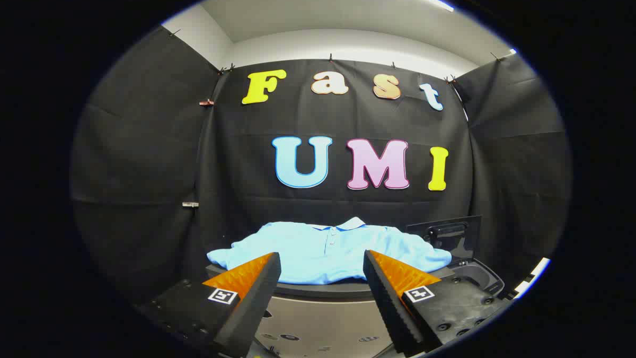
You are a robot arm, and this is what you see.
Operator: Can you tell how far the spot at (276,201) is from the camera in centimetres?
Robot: 90.7
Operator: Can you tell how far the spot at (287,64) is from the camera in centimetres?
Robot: 94.6
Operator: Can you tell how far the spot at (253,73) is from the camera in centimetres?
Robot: 94.2
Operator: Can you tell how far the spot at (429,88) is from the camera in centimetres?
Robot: 90.4
